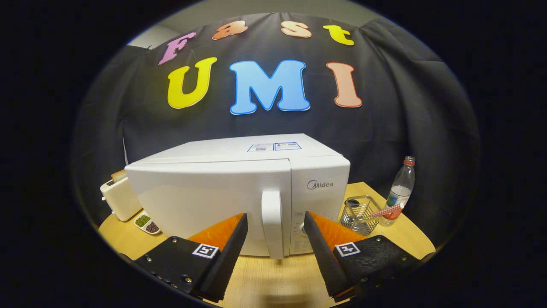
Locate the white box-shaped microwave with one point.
column 239, row 188
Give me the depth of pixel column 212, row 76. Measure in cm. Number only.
50.1
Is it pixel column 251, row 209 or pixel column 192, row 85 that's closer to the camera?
pixel column 251, row 209
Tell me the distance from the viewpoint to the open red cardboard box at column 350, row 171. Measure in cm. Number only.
not in frame
